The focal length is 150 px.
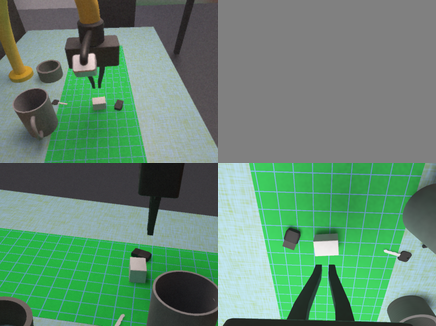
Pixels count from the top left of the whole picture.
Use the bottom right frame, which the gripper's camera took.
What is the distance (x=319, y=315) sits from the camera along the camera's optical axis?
14.68 inches

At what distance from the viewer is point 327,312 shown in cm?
36.7

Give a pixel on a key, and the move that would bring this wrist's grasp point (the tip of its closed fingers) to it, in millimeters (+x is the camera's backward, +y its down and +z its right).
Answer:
(400, 255), offset (-97, -7, 141)

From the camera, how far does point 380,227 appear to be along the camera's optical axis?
25.4cm

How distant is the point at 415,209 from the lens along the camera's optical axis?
20.8 centimetres

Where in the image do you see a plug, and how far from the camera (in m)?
[291, 238], 0.254 m

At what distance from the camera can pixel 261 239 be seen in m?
0.273

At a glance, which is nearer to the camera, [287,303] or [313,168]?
[313,168]

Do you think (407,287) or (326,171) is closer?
(326,171)

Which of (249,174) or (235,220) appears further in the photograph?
(235,220)

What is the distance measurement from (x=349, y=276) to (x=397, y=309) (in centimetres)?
13.0

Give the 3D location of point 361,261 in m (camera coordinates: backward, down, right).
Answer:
(-0.290, 0.035, 0.068)

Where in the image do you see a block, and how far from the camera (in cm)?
(326, 244), 24.2 cm

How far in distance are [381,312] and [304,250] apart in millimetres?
251

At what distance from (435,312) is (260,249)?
16.82 inches

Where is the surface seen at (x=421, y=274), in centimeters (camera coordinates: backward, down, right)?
(-30.1, 6.1, 19.3)

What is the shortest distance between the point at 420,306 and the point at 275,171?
370 mm

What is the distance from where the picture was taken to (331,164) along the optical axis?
210 mm

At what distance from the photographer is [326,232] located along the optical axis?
26.2 cm

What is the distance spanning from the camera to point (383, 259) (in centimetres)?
28.6
